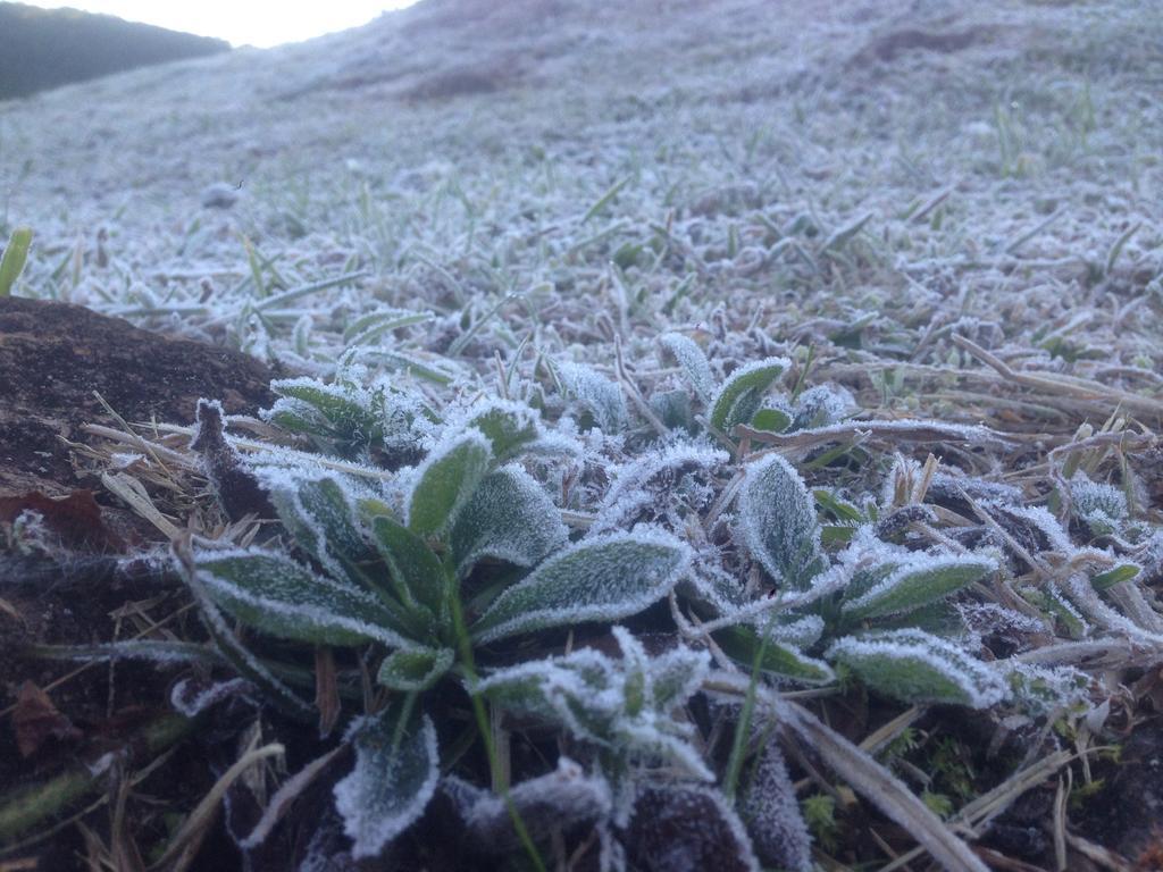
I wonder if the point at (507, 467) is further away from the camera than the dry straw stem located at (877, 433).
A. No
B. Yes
A. No
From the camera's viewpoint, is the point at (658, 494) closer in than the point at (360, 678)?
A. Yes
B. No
B. No
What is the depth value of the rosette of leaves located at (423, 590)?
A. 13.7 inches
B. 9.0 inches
B. 9.0 inches
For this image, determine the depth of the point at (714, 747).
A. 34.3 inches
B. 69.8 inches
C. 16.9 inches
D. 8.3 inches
D. 8.3 inches
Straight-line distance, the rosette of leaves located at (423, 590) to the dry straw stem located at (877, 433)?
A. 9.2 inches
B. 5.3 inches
B. 5.3 inches
